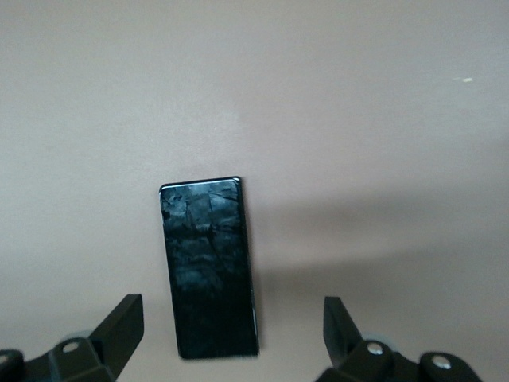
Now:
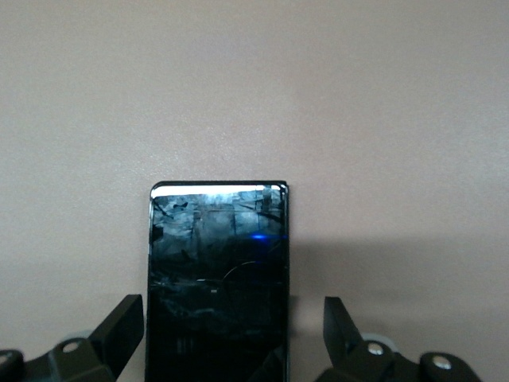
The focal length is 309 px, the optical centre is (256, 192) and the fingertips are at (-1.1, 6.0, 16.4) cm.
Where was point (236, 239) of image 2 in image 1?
[212, 214]
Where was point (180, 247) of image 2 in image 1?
[181, 222]
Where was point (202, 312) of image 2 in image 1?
[198, 257]
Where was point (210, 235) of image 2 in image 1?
[197, 213]
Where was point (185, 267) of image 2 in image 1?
[186, 233]
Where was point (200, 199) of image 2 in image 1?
[188, 192]
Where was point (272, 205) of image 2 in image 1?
[231, 192]
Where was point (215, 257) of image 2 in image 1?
[202, 225]
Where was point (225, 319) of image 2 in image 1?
[212, 259]
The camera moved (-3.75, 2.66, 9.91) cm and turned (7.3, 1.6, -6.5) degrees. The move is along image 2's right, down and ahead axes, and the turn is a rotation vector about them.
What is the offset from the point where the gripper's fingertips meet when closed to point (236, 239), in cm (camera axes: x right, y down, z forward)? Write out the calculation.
Same point in image 1: (212, 214)
Lens distortion: small
Corrected for the turn = (212, 214) rotated by (-7.3, -1.6, 6.5) degrees = (198, 248)
Shift in x = 198 − 236 = -38 px
Pixels from centre = 198 − 256 = -58 px
Depth = (focal length × move right − pixels from centre × move ahead) ÷ shift = (309 × (-3.75) − (-58) × 9.91) ÷ (-38) = (-1158.75 − (-574.78)) ÷ (-38) = -583.97 ÷ (-38) = 15.4 cm
Right of the camera = (x − centre x) × depth ÷ focal length = (236 − 256) × 15.4 ÷ 309 = -1.0 cm
Down from the camera = (y − centre y) × depth ÷ focal length = (239 − 192) × 15.4 ÷ 309 = 2.3 cm
Offset = (right, down, depth) − fingertips = (-1.0, 2.3, 15.4) − (-1.1, 6.0, 16.4) = (0.1, -3.7, -1.0) cm
Between the fingers? no
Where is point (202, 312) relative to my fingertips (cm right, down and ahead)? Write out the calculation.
Same point in image 1: (198, 257)
Lens distortion: small
Corrected for the turn = (198, 257) rotated by (-7.3, -1.6, 6.5) degrees = (177, 292)
Shift in x = 177 − 202 = -25 px
Pixels from centre = 177 − 256 = -79 px
Depth = (focal length × move right − pixels from centre × move ahead) ÷ shift = (309 × (-3.75) − (-79) × 9.91) ÷ (-25) = (-1158.75 − (-782.89)) ÷ (-25) = -375.86 ÷ (-25) = 15.0 cm
Right of the camera = (x − centre x) × depth ÷ focal length = (202 − 256) × 15.0 ÷ 309 = -2.6 cm
Down from the camera = (y − centre y) × depth ÷ focal length = (312 − 192) × 15.0 ÷ 309 = 5.8 cm
Offset = (right, down, depth) − fingertips = (-2.6, 5.8, 15.0) − (-1.1, 6.0, 16.4) = (-1.5, -0.2, -1.4) cm
Between the fingers? yes
